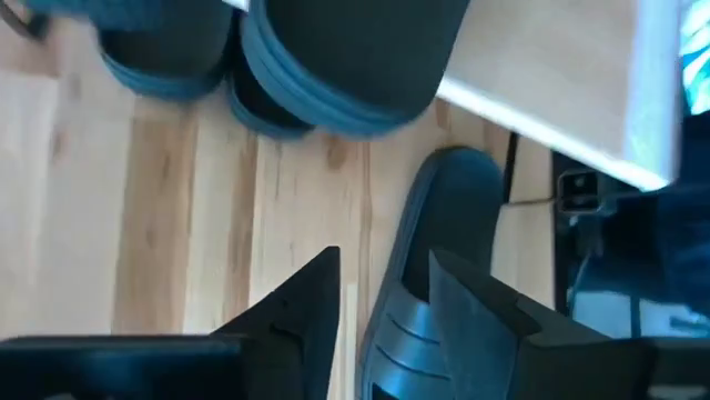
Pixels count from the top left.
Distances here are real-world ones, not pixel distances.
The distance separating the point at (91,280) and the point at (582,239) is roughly 44.9 cm.
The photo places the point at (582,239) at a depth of 38.8 cm.
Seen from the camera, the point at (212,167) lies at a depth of 27.0 cm.
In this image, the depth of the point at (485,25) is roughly 18.8 cm.
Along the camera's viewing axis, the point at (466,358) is 7.8 cm out.
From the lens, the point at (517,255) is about 37.5 cm away.
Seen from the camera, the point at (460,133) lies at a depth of 36.0 cm.
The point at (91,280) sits 23.8 cm from the camera.
